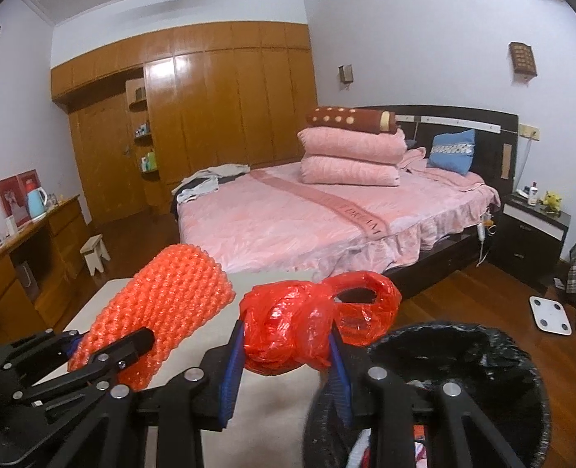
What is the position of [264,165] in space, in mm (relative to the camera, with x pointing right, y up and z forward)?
(-324, 982, 3522)

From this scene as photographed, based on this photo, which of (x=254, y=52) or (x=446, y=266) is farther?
(x=254, y=52)

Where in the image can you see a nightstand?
(533, 231)

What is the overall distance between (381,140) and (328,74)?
8.106 feet

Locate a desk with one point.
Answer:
(28, 248)

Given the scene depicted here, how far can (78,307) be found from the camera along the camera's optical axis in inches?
51.92

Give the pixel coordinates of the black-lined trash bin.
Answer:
(450, 351)

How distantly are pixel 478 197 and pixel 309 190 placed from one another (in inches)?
42.14

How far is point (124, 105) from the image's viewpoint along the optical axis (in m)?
2.788

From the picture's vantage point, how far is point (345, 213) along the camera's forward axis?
3.433ft

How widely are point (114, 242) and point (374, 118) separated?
2840 mm

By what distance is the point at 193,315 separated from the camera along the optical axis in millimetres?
170

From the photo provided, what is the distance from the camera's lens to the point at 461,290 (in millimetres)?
1143

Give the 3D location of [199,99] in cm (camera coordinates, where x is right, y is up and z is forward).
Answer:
(-111.5, 175.5, 281.0)

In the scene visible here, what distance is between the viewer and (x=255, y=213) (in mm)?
1127

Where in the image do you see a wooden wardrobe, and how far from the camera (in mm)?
(210,115), 2957 mm

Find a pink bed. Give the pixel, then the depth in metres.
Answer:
(326, 223), 0.969 metres

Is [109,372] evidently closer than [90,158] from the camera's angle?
Yes

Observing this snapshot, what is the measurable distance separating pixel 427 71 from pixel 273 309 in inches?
100.97

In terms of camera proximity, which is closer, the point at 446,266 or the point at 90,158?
the point at 446,266

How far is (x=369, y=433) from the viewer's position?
0.269m

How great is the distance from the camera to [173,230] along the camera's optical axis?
2547 millimetres

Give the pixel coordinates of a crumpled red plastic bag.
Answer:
[297,326]
